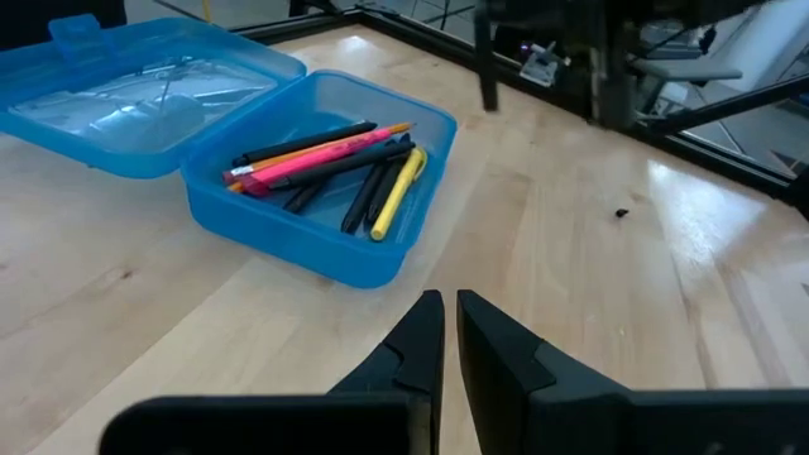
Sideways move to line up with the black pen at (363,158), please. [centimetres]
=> Left by 4.4 centimetres
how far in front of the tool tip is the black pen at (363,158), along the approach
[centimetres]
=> 20.7 centimetres
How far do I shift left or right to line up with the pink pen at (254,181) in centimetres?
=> Left by 10.7 centimetres
